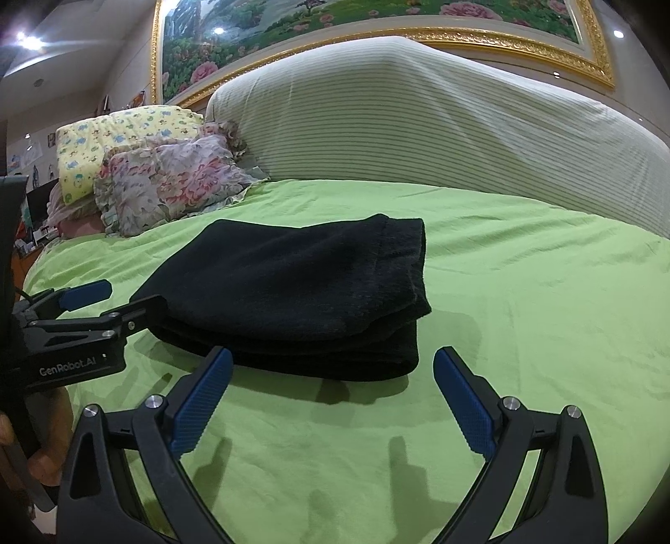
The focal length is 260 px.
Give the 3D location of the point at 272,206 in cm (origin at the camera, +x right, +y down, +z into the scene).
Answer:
(-11.9, -14.0, 49.6)

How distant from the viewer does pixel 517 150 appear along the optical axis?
1.166 feet

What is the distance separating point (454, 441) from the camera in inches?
4.91

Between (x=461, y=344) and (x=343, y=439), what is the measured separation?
119mm

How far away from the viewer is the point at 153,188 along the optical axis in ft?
1.654

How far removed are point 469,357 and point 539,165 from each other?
44.5cm

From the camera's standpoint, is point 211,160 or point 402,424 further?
point 211,160

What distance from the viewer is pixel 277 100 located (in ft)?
1.684

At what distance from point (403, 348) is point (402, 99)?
47.1 cm

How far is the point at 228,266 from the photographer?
0.219 meters

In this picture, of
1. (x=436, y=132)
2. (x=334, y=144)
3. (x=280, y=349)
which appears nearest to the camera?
(x=280, y=349)

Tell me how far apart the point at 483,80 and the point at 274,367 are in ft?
1.929

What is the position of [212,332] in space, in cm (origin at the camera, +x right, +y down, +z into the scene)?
(-8.8, 4.2, 17.4)

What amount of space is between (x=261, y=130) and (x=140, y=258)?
1.437ft

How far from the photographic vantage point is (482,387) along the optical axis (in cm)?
7.7

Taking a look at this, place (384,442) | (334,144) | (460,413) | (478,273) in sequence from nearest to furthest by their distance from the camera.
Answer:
(460,413) < (384,442) < (478,273) < (334,144)

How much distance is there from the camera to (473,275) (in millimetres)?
249

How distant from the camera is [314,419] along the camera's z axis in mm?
153

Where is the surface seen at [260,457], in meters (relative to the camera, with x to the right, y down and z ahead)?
(-0.045, 0.115, 0.130)

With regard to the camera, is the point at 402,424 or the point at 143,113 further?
the point at 143,113

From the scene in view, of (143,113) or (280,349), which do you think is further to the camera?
(143,113)

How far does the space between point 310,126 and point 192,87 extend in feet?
2.798

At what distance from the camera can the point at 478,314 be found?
0.676 feet
